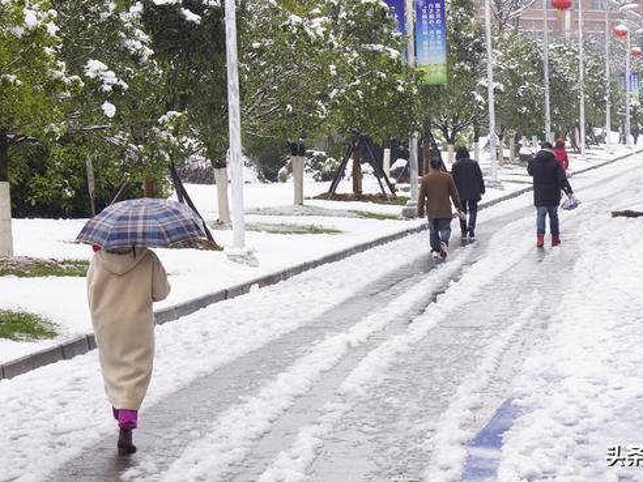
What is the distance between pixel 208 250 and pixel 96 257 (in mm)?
13449

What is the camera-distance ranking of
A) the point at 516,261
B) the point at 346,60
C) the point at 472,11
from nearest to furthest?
the point at 516,261, the point at 346,60, the point at 472,11

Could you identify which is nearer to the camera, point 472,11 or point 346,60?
point 346,60

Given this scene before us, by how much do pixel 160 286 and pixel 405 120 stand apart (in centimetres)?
2484

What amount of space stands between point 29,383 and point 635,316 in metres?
6.09

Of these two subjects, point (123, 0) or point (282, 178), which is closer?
point (123, 0)

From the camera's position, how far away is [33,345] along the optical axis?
11.6 m

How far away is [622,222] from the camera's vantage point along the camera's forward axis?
2600 centimetres

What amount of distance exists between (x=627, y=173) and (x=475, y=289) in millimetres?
40287

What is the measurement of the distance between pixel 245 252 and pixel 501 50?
43.2m

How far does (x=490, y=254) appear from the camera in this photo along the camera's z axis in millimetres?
20597

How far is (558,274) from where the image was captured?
667 inches

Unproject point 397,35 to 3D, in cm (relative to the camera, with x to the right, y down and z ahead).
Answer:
(225, -603, 3517)

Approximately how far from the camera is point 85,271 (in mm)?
18312

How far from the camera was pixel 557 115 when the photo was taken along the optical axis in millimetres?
69762

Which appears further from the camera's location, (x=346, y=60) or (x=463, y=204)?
(x=346, y=60)

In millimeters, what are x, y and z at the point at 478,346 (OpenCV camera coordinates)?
(1484, 998, 11259)

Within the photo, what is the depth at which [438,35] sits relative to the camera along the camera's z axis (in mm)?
31893

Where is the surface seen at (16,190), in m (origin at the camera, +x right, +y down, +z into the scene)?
(-7.37, -1.23, 29.19)

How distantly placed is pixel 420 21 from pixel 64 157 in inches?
460

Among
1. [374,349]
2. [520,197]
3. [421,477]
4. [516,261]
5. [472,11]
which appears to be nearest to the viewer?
[421,477]

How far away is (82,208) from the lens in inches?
1176

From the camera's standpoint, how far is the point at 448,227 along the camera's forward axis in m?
20.8
